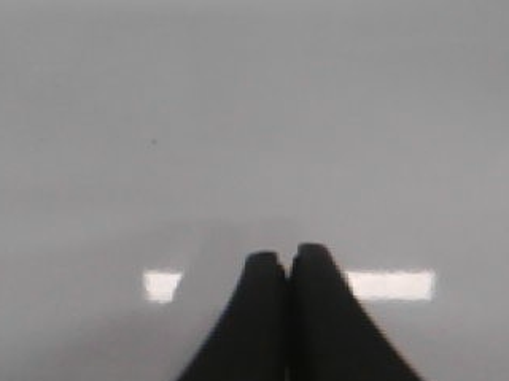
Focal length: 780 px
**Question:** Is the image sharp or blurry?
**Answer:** The image is blurry, with soft edges and little fine detail.

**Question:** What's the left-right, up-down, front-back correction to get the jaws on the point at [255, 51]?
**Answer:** 0.7 cm left, 2.2 cm up, 5.9 cm forward.

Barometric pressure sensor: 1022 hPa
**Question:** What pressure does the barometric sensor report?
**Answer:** The barometric pressure sensor reports 1022 hPa.

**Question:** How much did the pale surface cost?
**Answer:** Can't tell from the photo.

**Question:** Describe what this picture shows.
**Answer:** Two dark gripper fingers reach up from the bottom edge in front of a plain, pale grey, glossy-looking surface with two bright white patches and a tiny dark speck.

